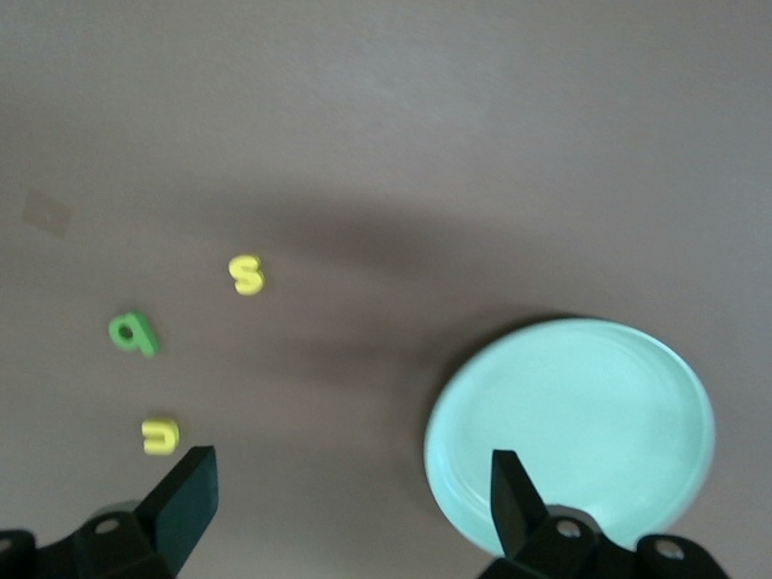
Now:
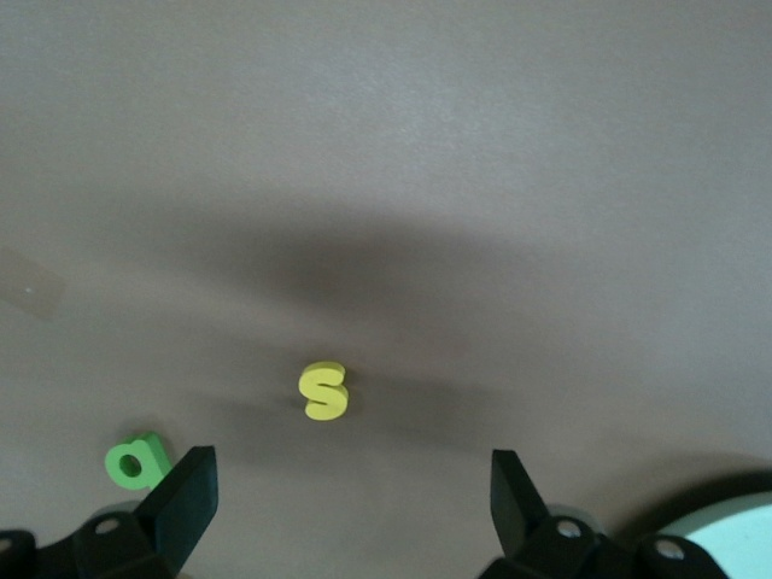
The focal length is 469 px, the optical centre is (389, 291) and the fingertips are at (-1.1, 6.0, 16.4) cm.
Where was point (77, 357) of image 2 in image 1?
[84, 262]
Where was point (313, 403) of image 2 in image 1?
[240, 282]
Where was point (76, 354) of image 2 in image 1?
[83, 259]
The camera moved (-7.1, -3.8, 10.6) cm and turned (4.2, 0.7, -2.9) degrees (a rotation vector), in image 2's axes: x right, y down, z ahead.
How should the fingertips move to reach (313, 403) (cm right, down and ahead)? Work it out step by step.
In image 1: (240, 282)
Lens distortion: small
Without the rotation = (240, 282) rotated by (-4.2, -0.7, 2.9) degrees = (233, 309)
Parallax in y = 309 - 403 = -94 px
Pixels from centre = 309 - 291 = 18 px
Depth = (focal length * move down - pixels from centre * move ahead) / parallax = (469 * (-3.8) - 18 * 10.6) / (-94) = (-1782.2 - 190.8) / (-94) = -1973 / (-94) = 21.0 cm
Right of the camera = (x - centre x) * depth / focal length = (313 - 389) * 21.0 / 469 = -3.4 cm
Down from the camera = (y - centre y) * depth / focal length = (403 - 291) * 21.0 / 469 = 5.0 cm
Offset = (right, down, depth) - fingertips = (-3.4, 5.0, 21.0) - (-1.1, 6.0, 16.4) = (-2.3, -1.0, 4.6) cm
Is that point where the fingertips would close? no
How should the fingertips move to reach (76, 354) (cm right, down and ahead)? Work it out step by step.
In image 1: (83, 259)
Lens distortion: small
Without the rotation = (83, 259) rotated by (-4.2, -0.7, 2.9) degrees = (77, 278)
Parallax in y = 278 - 354 = -76 px
Pixels from centre = 278 - 291 = -13 px
Depth = (focal length * move down - pixels from centre * move ahead) / parallax = (469 * (-3.8) - (-13) * 10.6) / (-76) = (-1782.2 - (-137.8)) / (-76) = -1644.4 / (-76) = 21.6 cm
Right of the camera: about -14.6 cm
Down from the camera: about 2.9 cm
Offset = (right, down, depth) - fingertips = (-14.6, 2.9, 21.6) - (-1.1, 6.0, 16.4) = (-13.5, -3.1, 5.2) cm
Is that point where the fingertips would close? no
